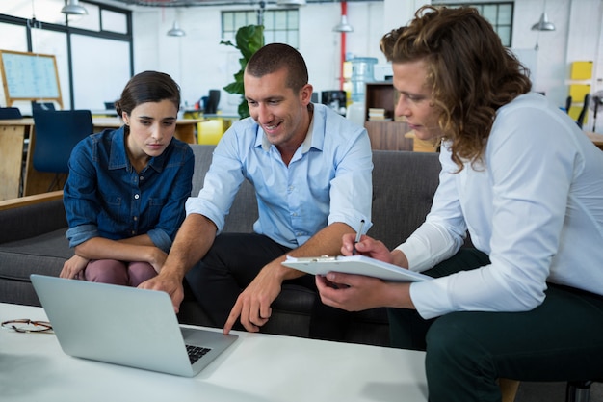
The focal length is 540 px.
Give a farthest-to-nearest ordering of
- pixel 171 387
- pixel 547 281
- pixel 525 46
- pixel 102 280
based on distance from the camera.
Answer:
1. pixel 525 46
2. pixel 102 280
3. pixel 547 281
4. pixel 171 387

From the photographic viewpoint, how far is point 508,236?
1.01 metres

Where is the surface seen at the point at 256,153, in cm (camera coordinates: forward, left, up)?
(189, 16, 17)

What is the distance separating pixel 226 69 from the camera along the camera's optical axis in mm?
11500

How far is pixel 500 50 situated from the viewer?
3.53 feet

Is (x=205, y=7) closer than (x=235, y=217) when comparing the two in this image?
No

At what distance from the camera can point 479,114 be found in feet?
3.52

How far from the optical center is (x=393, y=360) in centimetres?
111

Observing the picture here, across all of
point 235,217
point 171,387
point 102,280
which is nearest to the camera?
point 171,387

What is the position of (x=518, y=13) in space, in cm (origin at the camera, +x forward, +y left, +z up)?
(1004, -404, 348)

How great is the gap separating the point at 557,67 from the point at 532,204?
10331 mm

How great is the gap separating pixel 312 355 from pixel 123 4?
1154cm

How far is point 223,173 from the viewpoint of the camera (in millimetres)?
1872

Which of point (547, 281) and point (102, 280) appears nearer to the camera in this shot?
point (547, 281)

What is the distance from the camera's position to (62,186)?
4.86 meters

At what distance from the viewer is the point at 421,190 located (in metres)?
2.12

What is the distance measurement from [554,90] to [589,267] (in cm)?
1013

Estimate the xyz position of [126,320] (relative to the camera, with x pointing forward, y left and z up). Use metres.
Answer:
(1.00, 0.32, -0.22)

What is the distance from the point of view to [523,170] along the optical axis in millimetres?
992

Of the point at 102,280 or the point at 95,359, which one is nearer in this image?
the point at 95,359

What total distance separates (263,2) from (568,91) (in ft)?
19.2

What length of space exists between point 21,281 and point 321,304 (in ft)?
4.03

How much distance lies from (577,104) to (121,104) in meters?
9.79
